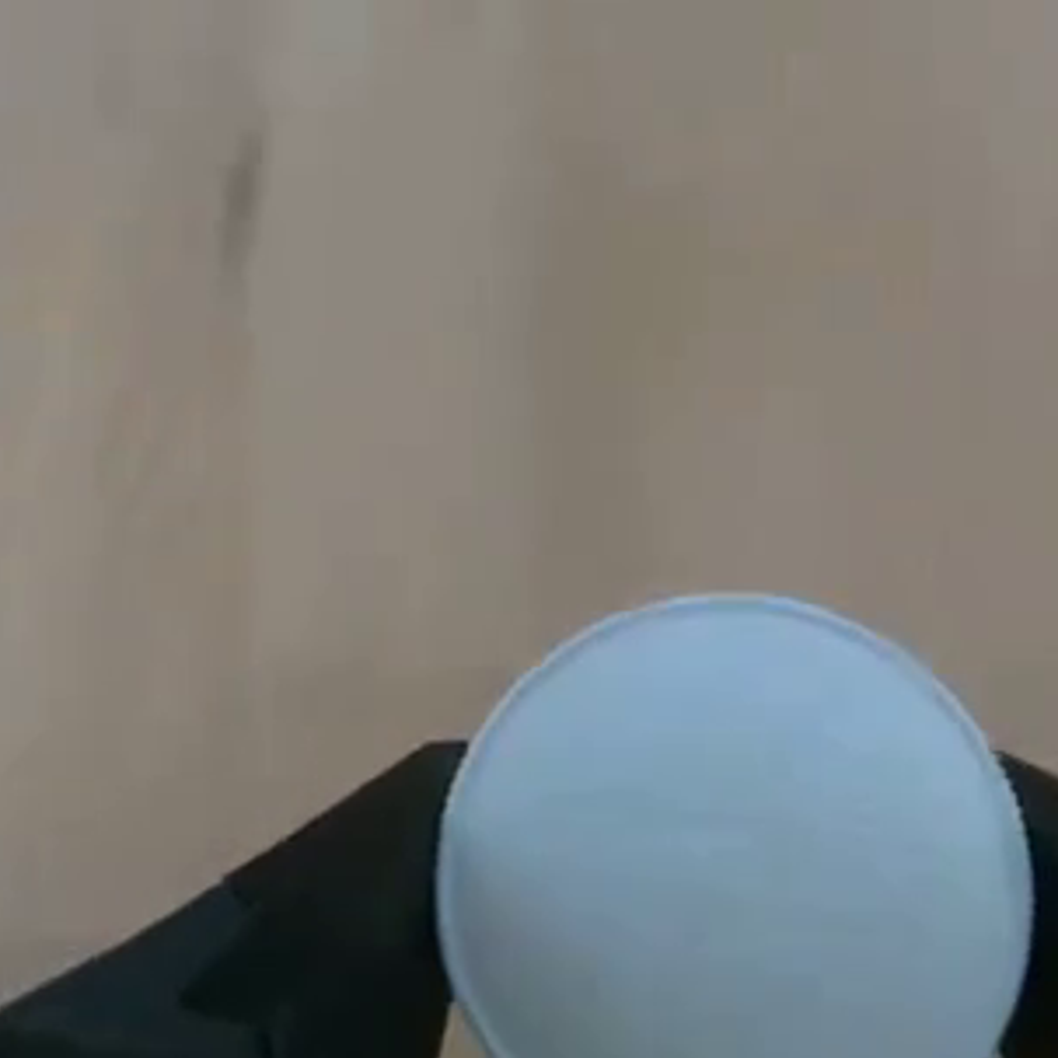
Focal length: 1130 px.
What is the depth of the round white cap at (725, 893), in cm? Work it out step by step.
Real size ≈ 4.5 cm
Endpoints: (438, 893), (1031, 893)
Size in pixels = 1031 − 438 = 593 px
Depth = focal length × real size ÷ size in pixels = 1130 × 4.5 ÷ 593 = 8.6 cm
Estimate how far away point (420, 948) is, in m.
0.093
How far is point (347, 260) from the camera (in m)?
0.189
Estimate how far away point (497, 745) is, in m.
0.090
